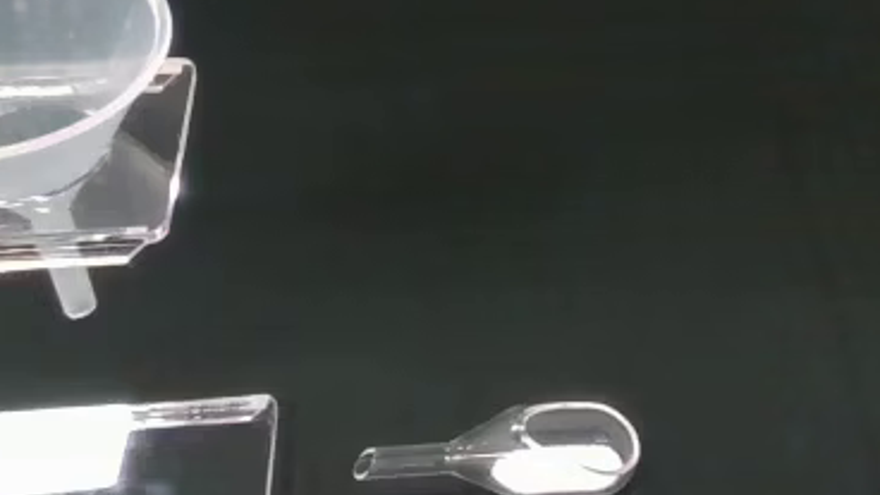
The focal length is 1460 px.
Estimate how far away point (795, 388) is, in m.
0.588
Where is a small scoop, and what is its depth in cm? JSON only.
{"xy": [522, 450], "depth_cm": 55.2}
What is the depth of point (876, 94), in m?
0.725
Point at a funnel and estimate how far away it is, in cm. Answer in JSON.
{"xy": [5, 70], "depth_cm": 42.4}
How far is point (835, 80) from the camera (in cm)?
73.2
